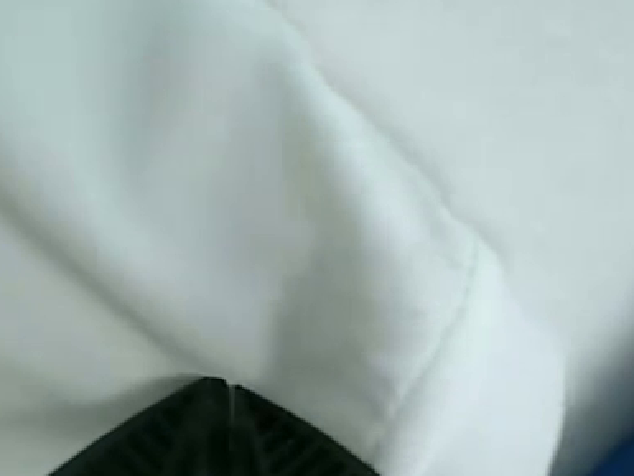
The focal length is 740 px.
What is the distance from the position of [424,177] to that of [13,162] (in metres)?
0.065

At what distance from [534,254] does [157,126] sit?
6.7 centimetres

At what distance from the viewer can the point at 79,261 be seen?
116 mm

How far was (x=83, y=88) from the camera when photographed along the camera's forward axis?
113 mm

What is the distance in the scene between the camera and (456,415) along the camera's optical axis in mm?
129

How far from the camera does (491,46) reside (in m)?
0.124

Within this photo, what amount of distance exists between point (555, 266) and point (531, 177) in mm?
16

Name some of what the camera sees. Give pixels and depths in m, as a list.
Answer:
- white shirt [142,201]: 0.117 m

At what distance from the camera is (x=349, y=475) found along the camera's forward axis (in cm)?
10.3

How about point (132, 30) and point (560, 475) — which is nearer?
point (132, 30)

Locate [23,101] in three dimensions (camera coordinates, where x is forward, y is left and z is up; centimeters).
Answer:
(11.1, 4.4, 2.0)

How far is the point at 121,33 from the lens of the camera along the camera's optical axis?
114mm

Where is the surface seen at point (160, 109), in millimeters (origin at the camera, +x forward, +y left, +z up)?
(116, 24, 20)

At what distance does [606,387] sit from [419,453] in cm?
3.7

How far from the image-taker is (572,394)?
0.446 ft

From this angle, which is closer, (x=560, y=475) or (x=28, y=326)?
(x=28, y=326)

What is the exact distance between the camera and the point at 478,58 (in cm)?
12.4
